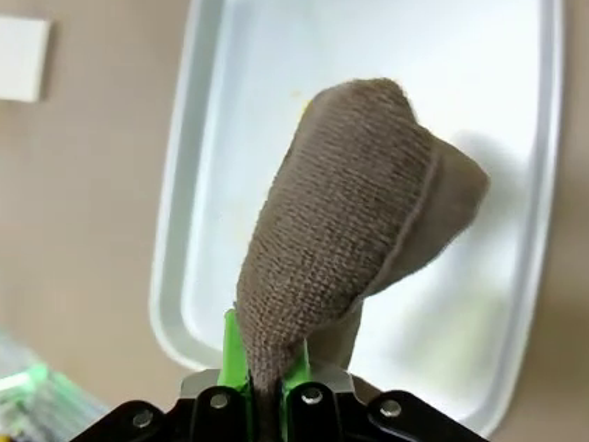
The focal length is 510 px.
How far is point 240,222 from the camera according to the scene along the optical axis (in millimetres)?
452

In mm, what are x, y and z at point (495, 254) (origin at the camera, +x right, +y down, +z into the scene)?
(132, 23, 319)

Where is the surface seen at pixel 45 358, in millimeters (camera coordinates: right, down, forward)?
(-351, 203, 657)

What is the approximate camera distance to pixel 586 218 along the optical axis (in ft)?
0.915

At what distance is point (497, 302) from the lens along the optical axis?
0.318m

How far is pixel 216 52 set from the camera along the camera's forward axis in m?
0.440

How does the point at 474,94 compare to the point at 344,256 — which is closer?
the point at 344,256

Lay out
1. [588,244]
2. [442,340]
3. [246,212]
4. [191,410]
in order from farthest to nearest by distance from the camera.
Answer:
[246,212] → [442,340] → [588,244] → [191,410]

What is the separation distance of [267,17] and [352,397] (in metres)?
0.397

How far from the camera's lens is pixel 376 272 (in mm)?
114

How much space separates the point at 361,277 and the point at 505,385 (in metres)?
0.256

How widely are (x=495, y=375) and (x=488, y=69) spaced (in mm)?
202

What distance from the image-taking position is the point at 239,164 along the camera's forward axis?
1.494ft

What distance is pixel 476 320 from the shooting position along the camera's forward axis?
1.077ft

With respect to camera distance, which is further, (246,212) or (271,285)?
(246,212)

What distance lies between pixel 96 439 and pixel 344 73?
0.349 meters

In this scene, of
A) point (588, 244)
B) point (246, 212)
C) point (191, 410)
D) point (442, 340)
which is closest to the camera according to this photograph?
point (191, 410)

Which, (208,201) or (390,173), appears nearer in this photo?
(390,173)

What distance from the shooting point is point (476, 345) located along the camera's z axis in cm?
32.8

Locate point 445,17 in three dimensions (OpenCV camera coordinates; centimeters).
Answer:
(10.9, -14.1, 33.2)

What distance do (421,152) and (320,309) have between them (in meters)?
0.041

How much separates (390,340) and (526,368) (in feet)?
0.344

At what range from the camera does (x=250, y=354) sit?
0.386ft
